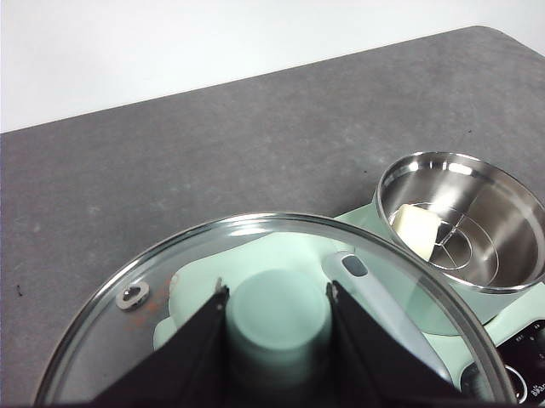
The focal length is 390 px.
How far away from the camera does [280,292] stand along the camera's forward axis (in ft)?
0.358

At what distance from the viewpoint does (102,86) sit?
1.933 feet

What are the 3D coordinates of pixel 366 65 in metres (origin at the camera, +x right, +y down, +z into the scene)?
(0.172, -0.274, 0.761)

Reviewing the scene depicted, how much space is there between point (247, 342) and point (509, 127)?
0.717 m

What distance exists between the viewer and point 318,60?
759 mm

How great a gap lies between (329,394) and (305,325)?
0.075 ft

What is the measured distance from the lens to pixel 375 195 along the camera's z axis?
354 mm

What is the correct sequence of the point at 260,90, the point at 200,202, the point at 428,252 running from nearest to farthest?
1. the point at 428,252
2. the point at 200,202
3. the point at 260,90

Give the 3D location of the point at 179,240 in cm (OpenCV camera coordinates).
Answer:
(-4.6, 1.7, 17.9)

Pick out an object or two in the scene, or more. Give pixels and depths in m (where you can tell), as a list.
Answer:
- glass lid [161, 284]
- smooth pale bun [418, 231]: 0.351 m

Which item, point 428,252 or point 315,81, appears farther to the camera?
point 315,81

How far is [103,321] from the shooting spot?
0.151 meters

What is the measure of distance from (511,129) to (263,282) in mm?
700

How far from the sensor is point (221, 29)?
0.617m

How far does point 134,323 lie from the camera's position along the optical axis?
0.509 feet

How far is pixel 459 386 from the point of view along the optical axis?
0.145m

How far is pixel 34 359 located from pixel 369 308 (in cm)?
34.8

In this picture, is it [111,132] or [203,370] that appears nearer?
[203,370]
